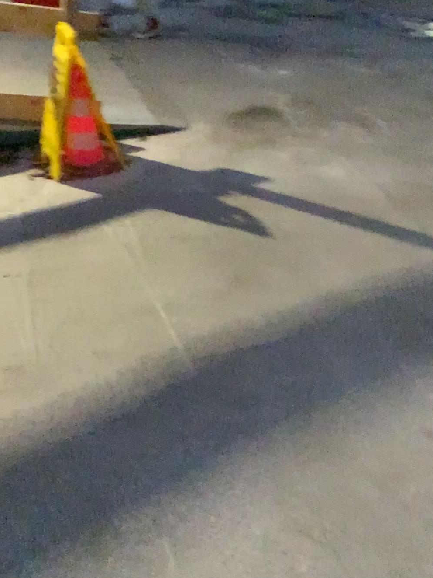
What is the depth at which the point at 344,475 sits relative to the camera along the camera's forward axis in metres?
1.75

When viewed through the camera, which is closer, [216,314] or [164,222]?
[216,314]

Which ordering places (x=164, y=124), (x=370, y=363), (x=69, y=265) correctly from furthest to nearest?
(x=164, y=124)
(x=69, y=265)
(x=370, y=363)

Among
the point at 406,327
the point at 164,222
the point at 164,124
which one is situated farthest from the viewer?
the point at 164,124

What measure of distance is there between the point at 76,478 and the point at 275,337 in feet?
2.62

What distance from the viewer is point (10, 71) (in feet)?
13.5

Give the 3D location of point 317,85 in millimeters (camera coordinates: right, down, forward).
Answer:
(678, -1358, 4607)

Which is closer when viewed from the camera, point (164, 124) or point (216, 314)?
point (216, 314)

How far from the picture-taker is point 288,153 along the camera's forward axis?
11.7 feet

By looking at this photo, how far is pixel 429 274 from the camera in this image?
8.57ft

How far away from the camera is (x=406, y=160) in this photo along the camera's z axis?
3.57 metres

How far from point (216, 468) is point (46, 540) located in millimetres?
445

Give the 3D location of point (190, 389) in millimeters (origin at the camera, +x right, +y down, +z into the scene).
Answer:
(-76, 294, 2017)

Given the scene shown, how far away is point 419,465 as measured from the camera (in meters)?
1.79

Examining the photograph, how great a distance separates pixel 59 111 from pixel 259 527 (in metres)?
2.18

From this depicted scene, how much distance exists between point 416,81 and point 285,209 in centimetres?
234

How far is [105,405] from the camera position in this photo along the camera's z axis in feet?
6.43

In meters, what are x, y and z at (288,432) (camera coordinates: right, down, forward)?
(0.20, 0.39, 1.88)

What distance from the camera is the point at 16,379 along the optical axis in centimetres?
205

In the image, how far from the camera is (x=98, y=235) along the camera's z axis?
2.79m

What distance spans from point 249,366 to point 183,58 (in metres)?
3.41

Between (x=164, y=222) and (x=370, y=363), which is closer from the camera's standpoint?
(x=370, y=363)

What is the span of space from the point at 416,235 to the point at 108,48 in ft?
10.1
